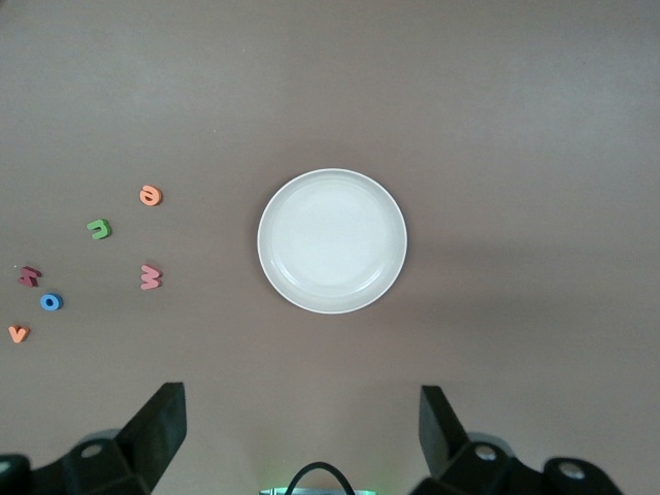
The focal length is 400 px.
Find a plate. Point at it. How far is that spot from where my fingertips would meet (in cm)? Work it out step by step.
Where the fingertips would meet: pixel (306, 394), depth: about 16.4 cm
Plate: pixel (331, 237), depth: about 55.0 cm
Ahead = object depth - fingertip depth = 55.0 - 16.4 = 38.6 cm
Right of the fingertips: about 0.9 cm
Down from the fingertips: about -7.5 cm
Total distance = sqrt(ahead^2 + right^2 + down^2) = sqrt(38.6^2 + 0.9^2 + (-7.5)^2) = 39.3 cm
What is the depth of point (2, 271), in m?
0.56
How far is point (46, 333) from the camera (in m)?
0.58
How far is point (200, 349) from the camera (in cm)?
59.2
